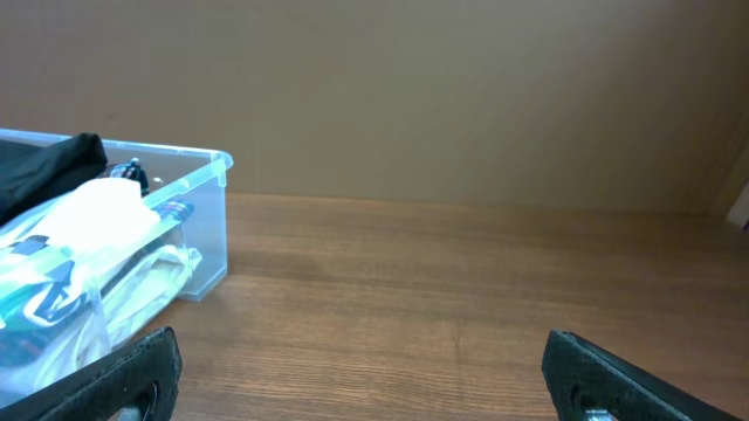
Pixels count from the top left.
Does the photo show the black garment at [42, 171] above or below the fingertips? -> Above.
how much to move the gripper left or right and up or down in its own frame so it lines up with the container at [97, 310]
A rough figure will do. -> 21 cm left and 12 cm down.
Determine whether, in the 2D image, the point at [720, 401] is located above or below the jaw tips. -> Below.
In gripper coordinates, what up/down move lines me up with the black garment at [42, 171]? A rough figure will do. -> 4 cm down.
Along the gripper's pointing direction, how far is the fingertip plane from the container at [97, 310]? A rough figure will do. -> 16 cm.
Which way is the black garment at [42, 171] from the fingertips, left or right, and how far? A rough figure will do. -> 31 cm left.
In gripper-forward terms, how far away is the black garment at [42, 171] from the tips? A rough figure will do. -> 26 cm.
